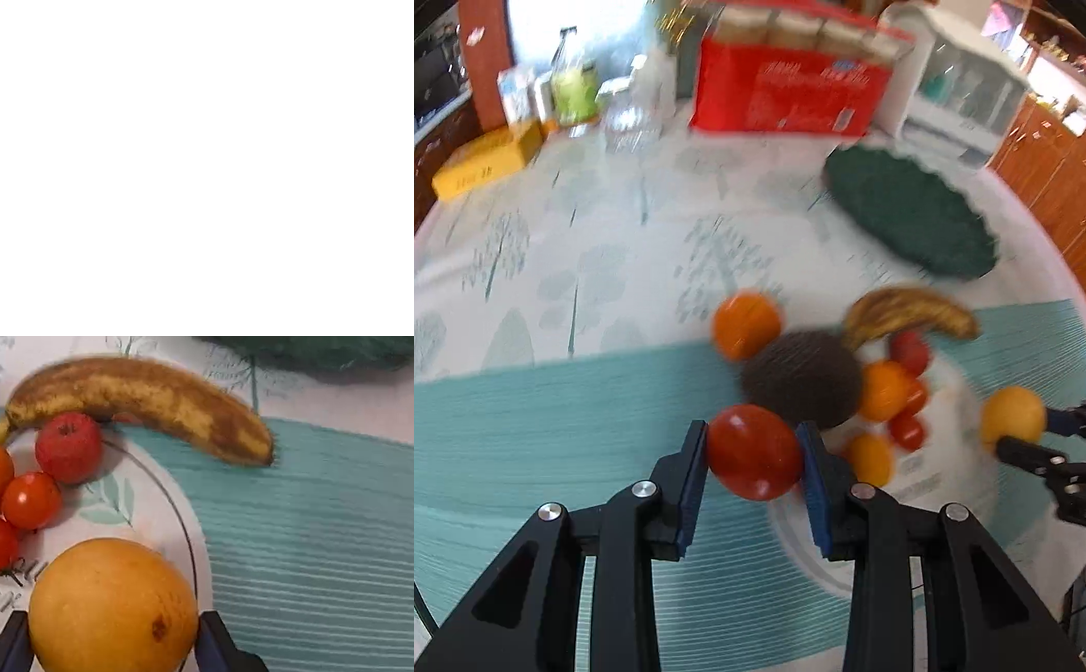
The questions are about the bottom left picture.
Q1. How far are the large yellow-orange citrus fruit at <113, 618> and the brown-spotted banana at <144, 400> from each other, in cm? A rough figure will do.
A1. 11 cm.

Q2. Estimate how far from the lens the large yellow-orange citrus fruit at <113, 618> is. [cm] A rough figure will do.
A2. 9 cm.

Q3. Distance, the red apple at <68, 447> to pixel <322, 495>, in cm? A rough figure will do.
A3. 13 cm.

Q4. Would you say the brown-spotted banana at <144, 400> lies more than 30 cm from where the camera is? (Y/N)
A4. N.

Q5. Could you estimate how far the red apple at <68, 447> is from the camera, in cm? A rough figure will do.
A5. 16 cm.

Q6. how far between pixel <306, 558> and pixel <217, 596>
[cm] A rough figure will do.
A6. 5 cm.

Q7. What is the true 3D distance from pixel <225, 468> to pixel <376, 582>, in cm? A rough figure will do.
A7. 9 cm.

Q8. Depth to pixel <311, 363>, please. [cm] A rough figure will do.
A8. 19 cm.

